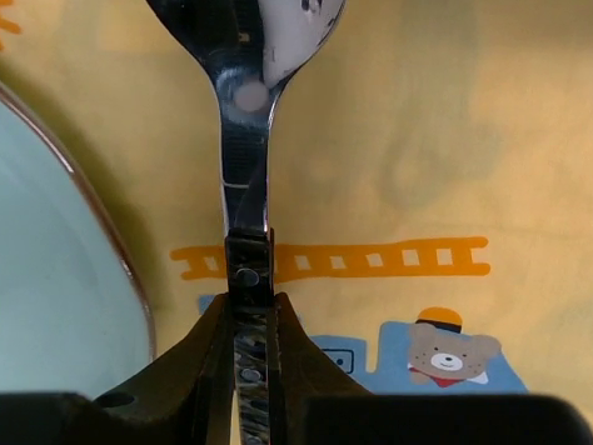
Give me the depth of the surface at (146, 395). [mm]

73 mm

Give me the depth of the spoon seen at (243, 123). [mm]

109 mm

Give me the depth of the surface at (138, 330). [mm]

153 mm

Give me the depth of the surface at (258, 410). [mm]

154 mm

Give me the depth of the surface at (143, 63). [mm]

127 mm

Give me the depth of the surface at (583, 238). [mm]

132 mm

